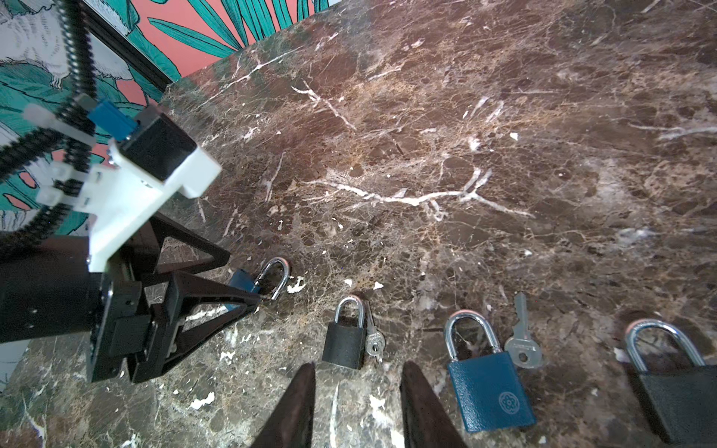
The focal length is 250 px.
### I'm trying to aim at the bigger blue padlock near 490,391 — tell me the sideways and up/down shift. Report lengths in inches.
3 right and 2 down

### From the wrist camera, does the loose key near 522,345 show up left or right of the gripper?
right

### distance from fingertips to the small black padlock near 343,344? Report lengths in inches.
4

